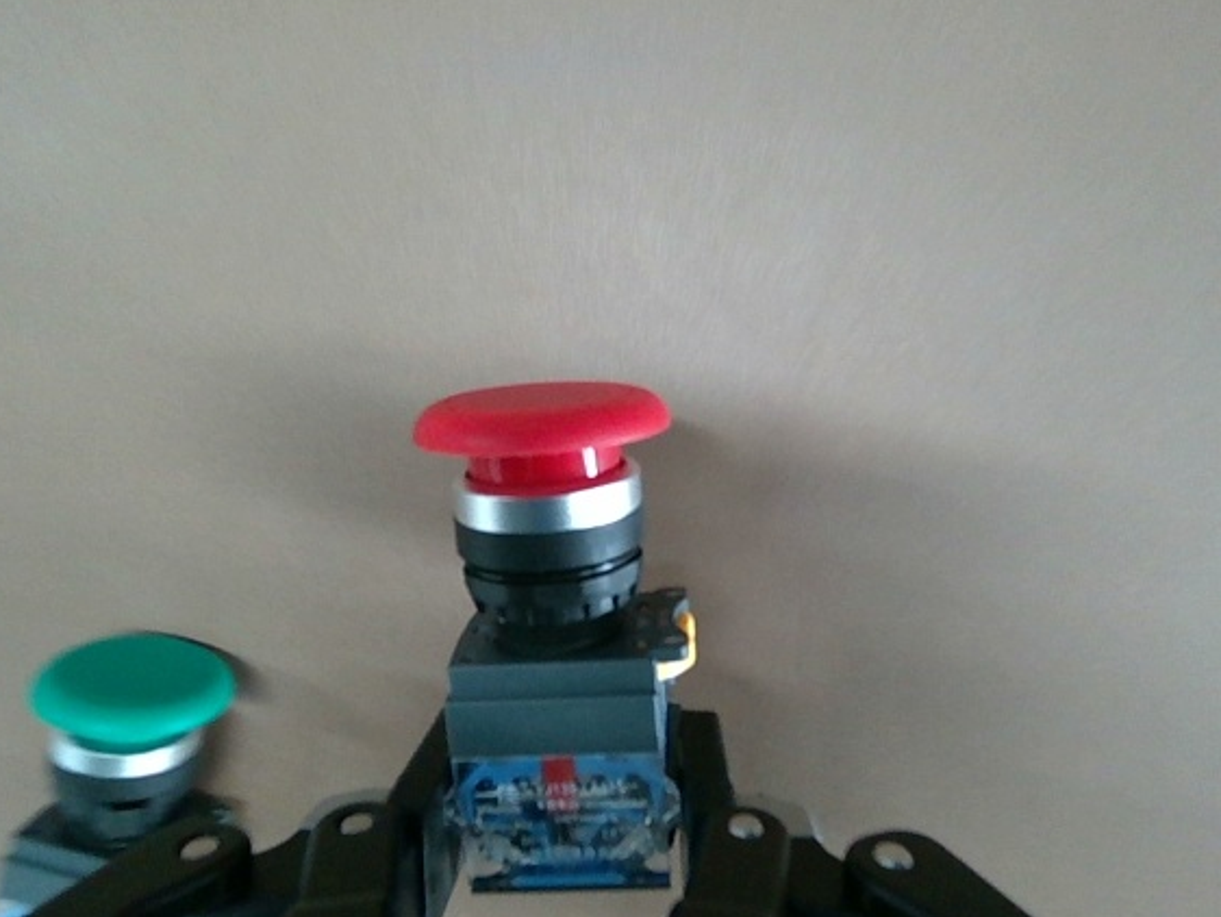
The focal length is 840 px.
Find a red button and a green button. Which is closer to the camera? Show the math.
Red button: at (533, 440), depth ≈ 11.7 cm
Green button: at (133, 692), depth ≈ 17.9 cm
Depths: 11.7 < 17.9
Closer to the camera: red button
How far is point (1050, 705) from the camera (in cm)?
19.4
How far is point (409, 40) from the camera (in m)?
0.183
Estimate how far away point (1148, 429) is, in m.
0.185
